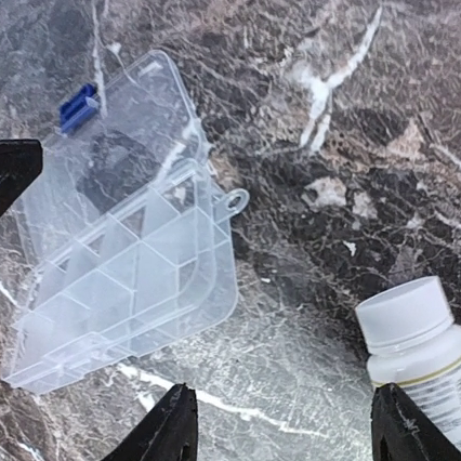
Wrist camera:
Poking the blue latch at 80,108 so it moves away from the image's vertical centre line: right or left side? Right
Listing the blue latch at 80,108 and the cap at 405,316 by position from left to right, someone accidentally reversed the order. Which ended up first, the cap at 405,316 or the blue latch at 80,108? The cap
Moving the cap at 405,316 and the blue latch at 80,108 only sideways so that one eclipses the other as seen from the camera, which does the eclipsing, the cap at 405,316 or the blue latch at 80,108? The cap
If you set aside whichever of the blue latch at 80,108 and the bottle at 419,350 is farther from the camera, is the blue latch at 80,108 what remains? No
